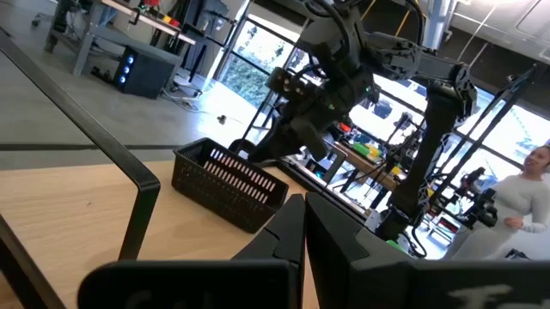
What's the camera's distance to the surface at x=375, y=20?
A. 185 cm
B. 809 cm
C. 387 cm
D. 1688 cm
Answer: C.
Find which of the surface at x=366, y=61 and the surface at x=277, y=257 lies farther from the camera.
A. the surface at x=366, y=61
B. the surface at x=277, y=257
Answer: A.
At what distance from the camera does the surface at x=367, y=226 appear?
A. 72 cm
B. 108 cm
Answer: A.
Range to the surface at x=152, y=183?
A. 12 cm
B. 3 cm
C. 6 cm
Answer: A.
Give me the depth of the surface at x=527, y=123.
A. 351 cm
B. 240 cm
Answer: A.
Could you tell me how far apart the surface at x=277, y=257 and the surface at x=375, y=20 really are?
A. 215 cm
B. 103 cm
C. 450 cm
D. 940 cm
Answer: C.
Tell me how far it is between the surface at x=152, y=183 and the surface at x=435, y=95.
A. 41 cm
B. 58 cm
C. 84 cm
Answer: B.
